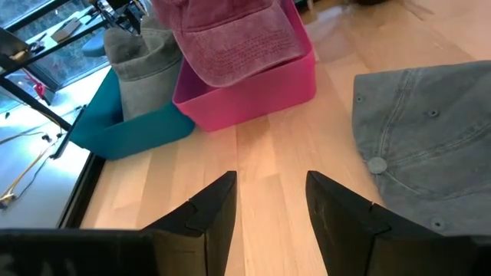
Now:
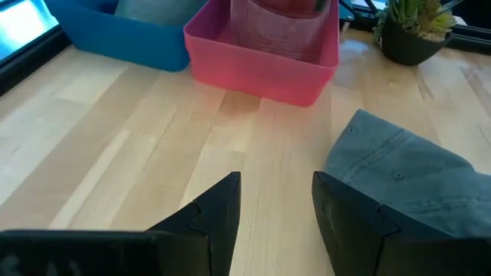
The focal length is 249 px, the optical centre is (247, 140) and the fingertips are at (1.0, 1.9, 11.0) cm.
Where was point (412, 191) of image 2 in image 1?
[457, 120]
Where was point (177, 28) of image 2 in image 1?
[168, 104]
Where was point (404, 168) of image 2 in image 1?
[434, 103]
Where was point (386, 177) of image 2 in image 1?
[421, 121]
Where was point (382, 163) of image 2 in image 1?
[408, 112]
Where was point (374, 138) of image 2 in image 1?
[384, 94]
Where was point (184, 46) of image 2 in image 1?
[181, 113]
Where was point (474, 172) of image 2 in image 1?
out of view
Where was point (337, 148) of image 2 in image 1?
[357, 121]
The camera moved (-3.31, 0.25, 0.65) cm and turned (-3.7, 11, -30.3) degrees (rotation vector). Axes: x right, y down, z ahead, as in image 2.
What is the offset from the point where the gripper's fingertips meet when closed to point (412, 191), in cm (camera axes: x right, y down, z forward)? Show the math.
In image 1: (457, 120)
Lens distortion: small
Corrected for the turn = (457, 120) rotated by (3.7, -11, 30.3) degrees = (375, 192)
Parallax in x = 375 - 412 = -37 px
Pixels from centre = 375 - 247 = 128 px
Depth = (focal length * move right - pixels from centre * move ahead) / parallax = (249 * (-3.31) - 128 * 0.65) / (-37) = (-824.19 - 83.2) / (-37) = -907.39 / (-37) = 24.5 cm
Right of the camera: about 16.4 cm
Down from the camera: about 5.1 cm
From the fingertips = (right, down, depth) - fingertips = (16.4, 5.1, 24.5) - (1.0, 1.9, 11.0) = (15.4, 3.2, 13.5) cm
Between the fingers? no
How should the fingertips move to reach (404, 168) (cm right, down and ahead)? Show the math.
In image 1: (434, 103)
Lens distortion: small
Corrected for the turn = (434, 103) rotated by (3.7, -11, 30.3) degrees = (367, 169)
Parallax in x = 367 - 404 = -37 px
Pixels from centre = 367 - 247 = 120 px
Depth = (focal length * move right - pixels from centre * move ahead) / parallax = (249 * (-3.31) - 120 * 0.65) / (-37) = (-824.19 - 78) / (-37) = -902.19 / (-37) = 24.4 cm
Right of the camera = (x - centre x) * depth / focal length = (404 - 247) * 24.4 / 249 = 15.4 cm
Down from the camera = (y - centre y) * depth / focal length = (168 - 140) * 24.4 / 249 = 2.7 cm
From the fingertips = (right, down, depth) - fingertips = (15.4, 2.7, 24.4) - (1.0, 1.9, 11.0) = (14.4, 0.8, 13.4) cm
Between the fingers? no
